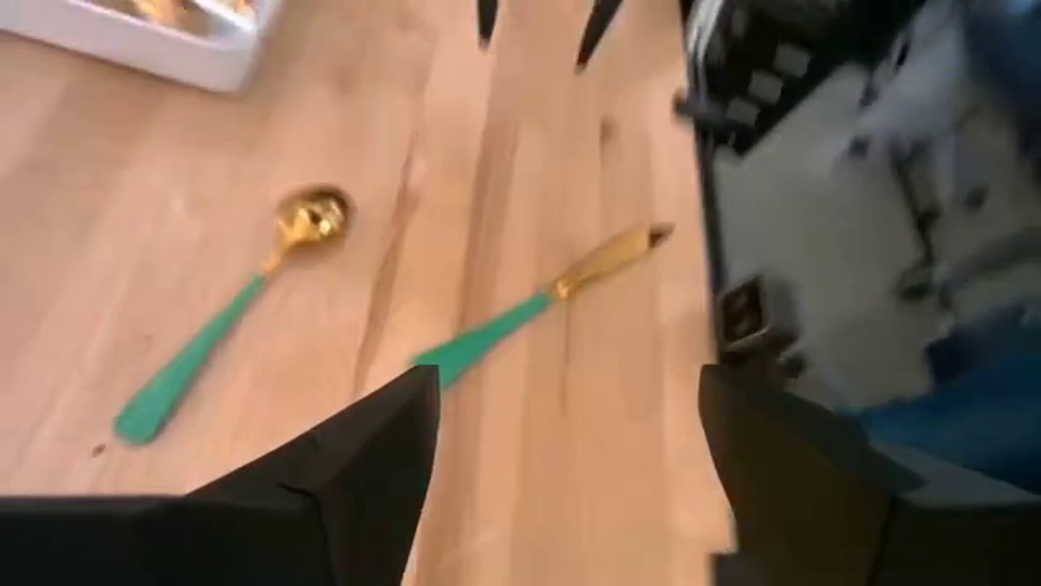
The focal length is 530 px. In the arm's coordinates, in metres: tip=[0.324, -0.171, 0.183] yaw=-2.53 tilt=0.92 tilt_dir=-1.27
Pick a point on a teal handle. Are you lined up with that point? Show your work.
Teal handle: pixel (142, 417)
Going straight down, the gripper lands at: (404, 507)
Gap right in the picture ≈ -0.120 m
Gap up in the picture ≈ 0.031 m
Picture right, in the arm's axes = (cos(yaw), sin(yaw)) = (cos(-2.53), sin(-2.53)) = (-0.819, -0.574)
Picture up, in the arm's axes = (-sin(yaw), cos(yaw)) = (0.574, -0.819)
Move = gap right * picture right + gap up * picture up = -0.120 * (-0.819, -0.574) + 0.031 * (0.574, -0.819) = (0.116, 0.043) m
Target = tip + move = (0.324, -0.171) + (0.116, 0.043) = (0.440, -0.128) m
Distance to move = sqrt(0.116^2 + 0.043^2) = 0.124 m
Lined up (within 0.02 m)? 0.124 >= 0.02, so no
